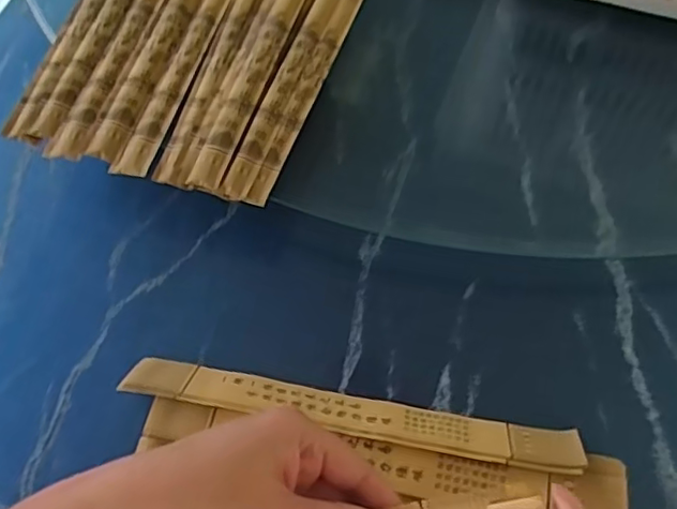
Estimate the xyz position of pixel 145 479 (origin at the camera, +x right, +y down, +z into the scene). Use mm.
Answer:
(-75, 87, 249)

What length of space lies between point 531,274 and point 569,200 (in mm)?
70

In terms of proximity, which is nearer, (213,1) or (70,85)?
(70,85)

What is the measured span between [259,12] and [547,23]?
247 millimetres

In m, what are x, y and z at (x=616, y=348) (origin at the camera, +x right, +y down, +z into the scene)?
(0.175, 0.059, 0.413)

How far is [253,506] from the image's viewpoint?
259 millimetres

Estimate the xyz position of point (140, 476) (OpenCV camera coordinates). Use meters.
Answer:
(-0.077, 0.086, 0.250)

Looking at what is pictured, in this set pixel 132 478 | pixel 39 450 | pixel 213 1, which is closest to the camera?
pixel 132 478

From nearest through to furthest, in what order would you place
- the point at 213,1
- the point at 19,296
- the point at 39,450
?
the point at 39,450 → the point at 19,296 → the point at 213,1

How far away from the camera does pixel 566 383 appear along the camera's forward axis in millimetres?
400

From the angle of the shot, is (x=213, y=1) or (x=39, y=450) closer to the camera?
(x=39, y=450)

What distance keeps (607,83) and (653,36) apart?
0.175 feet

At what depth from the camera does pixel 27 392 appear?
39.7 cm

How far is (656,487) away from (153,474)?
0.279m

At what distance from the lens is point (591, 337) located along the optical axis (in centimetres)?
41.6

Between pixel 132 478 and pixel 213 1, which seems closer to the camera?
pixel 132 478

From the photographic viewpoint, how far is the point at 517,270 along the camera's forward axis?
0.443m

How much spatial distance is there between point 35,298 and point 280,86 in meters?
0.224

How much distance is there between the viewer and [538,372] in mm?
404

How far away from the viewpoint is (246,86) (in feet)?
1.514

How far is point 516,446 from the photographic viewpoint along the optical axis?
0.365m

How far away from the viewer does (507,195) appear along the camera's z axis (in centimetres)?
47.1

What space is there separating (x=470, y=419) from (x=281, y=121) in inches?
9.22
